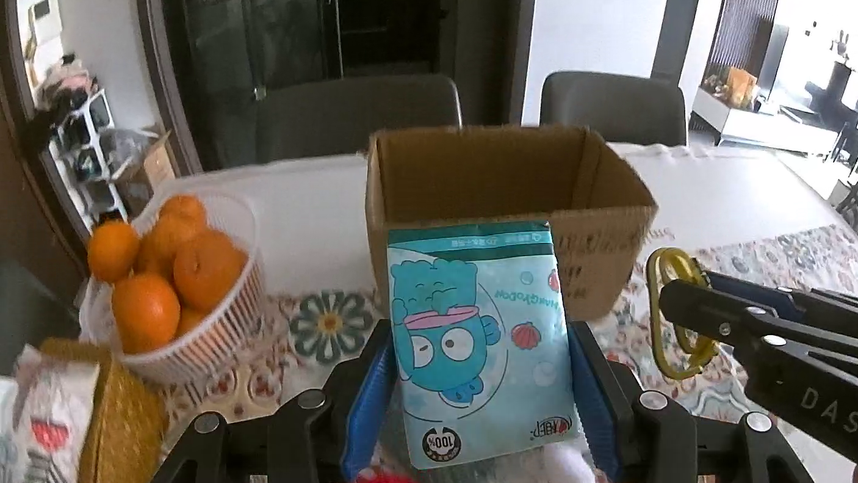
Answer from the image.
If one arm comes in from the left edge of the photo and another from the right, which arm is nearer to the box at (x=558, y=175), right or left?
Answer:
right
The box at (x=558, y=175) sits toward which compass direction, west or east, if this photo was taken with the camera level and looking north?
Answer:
east
